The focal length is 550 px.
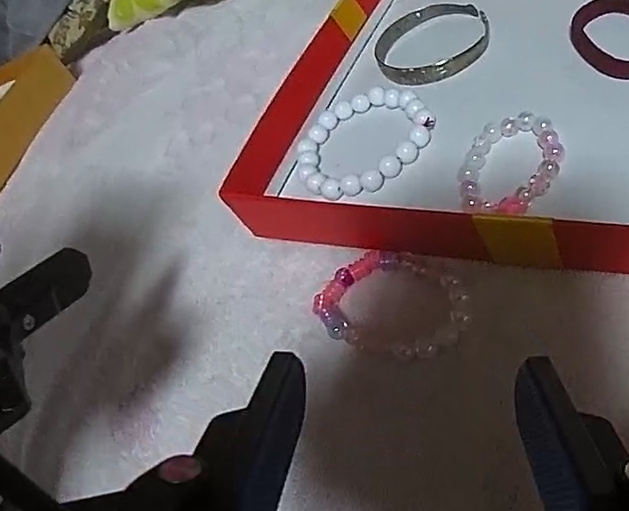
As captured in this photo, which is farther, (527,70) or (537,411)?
(527,70)

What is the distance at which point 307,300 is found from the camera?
220 mm

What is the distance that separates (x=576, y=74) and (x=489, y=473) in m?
0.17

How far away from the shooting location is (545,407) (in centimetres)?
9.4

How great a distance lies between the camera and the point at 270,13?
0.40 metres

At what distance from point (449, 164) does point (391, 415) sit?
0.343ft

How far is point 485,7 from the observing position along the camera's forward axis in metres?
0.27

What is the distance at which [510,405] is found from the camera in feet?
0.51

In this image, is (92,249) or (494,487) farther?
(92,249)

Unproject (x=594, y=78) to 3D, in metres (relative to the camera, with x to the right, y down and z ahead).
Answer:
(0.119, -0.076, 0.203)

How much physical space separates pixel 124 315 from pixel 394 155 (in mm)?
157

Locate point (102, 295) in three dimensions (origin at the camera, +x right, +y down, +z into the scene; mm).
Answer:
(-119, 23, 290)

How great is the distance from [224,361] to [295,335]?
0.04 metres

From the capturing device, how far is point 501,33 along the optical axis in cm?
24.9

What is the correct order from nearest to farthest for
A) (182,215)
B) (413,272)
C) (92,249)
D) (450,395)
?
(450,395) → (413,272) → (182,215) → (92,249)

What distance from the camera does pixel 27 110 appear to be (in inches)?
20.89

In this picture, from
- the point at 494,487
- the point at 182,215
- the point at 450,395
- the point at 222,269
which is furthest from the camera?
the point at 182,215

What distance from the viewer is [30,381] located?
28.4 centimetres

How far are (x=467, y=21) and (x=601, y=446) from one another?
0.817 ft

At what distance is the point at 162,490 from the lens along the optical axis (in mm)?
79

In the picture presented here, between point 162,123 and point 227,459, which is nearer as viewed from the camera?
point 227,459

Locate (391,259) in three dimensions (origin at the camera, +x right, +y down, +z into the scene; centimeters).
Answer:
(2.9, 0.2, 20.7)

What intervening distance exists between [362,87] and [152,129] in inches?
6.78
